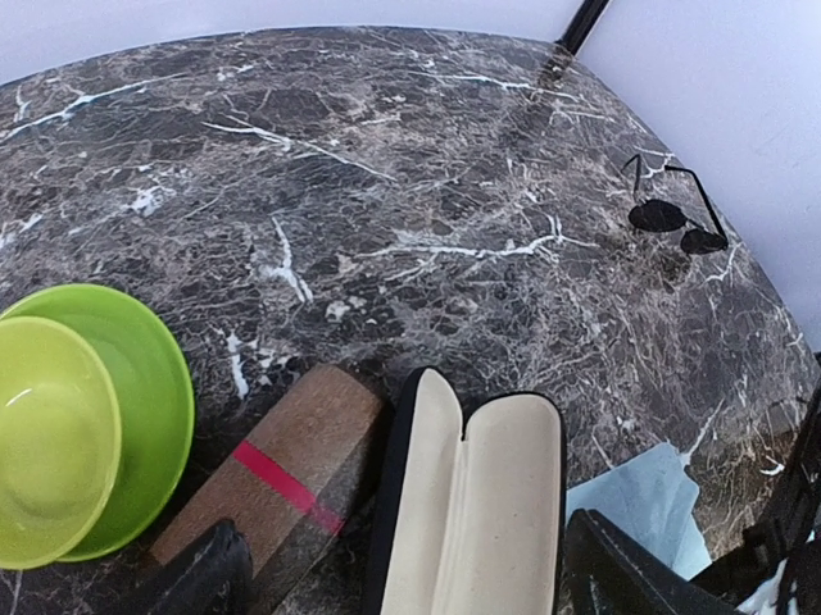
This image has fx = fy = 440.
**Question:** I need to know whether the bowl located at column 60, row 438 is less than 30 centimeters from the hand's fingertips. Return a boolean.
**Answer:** true

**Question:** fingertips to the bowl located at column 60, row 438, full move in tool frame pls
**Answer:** left by 17.2 centimeters, down by 4.0 centimeters, forward by 6.3 centimeters

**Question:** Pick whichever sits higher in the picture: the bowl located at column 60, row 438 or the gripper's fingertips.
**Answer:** the bowl located at column 60, row 438

